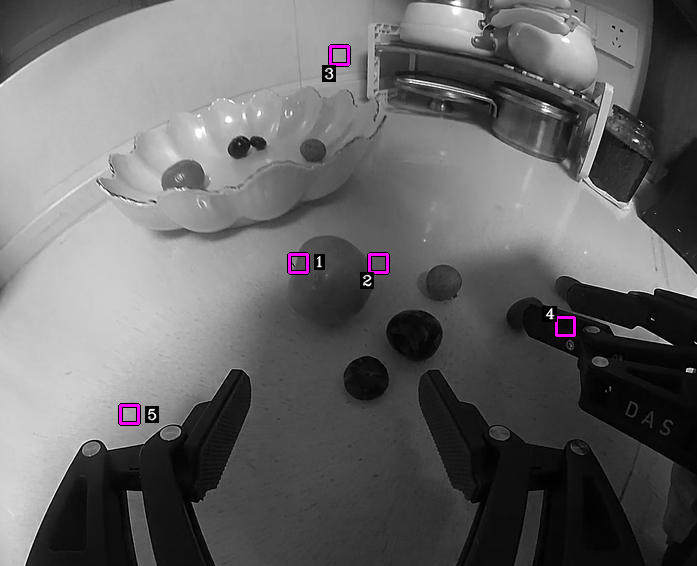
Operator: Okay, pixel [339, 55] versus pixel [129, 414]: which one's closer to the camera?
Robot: Pixel [129, 414]
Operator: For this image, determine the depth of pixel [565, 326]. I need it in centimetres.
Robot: 10.9 cm
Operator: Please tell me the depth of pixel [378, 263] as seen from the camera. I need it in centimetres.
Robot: 20.5 cm
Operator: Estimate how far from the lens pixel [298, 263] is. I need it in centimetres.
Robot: 15.1 cm
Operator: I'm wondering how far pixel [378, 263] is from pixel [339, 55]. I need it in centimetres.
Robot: 46.3 cm
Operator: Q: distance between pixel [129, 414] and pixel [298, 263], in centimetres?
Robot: 13.3 cm
